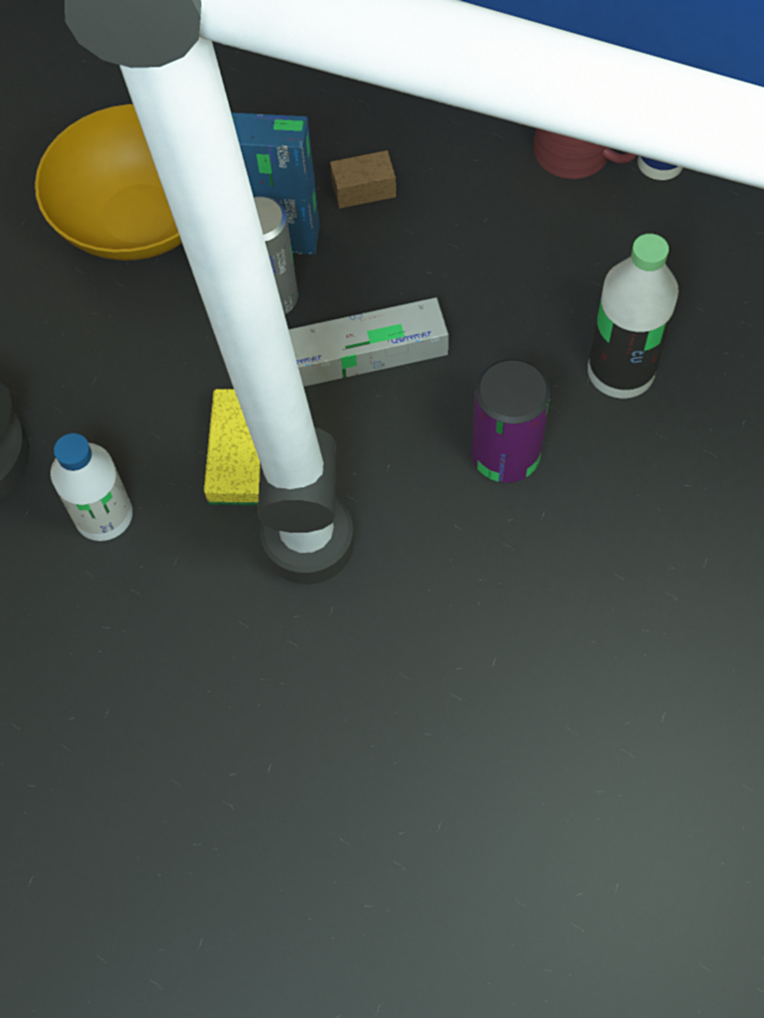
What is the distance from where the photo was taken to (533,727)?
119.2 cm

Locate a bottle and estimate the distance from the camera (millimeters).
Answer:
[633,320], 1216 millimeters

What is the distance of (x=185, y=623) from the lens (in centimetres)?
124.4

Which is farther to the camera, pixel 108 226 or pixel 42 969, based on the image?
pixel 108 226

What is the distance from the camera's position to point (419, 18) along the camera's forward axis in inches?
26.43

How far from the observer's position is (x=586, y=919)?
3.675ft

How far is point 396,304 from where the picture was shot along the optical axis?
139.0 cm

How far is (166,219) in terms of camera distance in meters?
1.441

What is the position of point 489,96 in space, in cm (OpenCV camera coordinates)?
(5.5, -20.9, 69.2)

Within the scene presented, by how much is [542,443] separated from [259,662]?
344 mm

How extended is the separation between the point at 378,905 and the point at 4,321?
69.7cm

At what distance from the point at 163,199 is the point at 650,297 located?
551mm

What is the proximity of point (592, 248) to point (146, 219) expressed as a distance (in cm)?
46.8

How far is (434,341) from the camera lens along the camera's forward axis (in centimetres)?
133.4

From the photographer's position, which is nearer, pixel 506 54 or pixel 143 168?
pixel 506 54

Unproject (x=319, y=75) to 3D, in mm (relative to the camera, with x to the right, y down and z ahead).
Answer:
(-70, -486, 1528)

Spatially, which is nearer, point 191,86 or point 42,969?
point 191,86

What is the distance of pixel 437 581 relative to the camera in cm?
125.6
